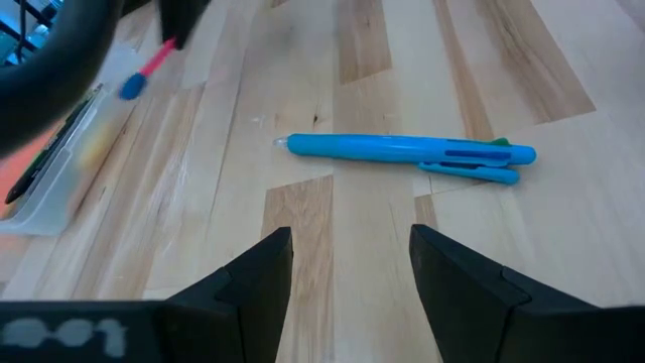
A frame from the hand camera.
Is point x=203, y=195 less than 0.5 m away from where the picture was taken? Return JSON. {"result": true}
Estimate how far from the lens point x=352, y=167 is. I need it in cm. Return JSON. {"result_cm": 18.9}
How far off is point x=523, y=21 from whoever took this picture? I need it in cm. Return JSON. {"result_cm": 19.1}
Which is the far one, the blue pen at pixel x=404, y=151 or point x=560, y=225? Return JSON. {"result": "blue pen at pixel x=404, y=151"}
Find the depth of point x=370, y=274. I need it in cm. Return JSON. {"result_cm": 15.3}
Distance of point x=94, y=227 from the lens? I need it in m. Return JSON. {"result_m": 0.271}
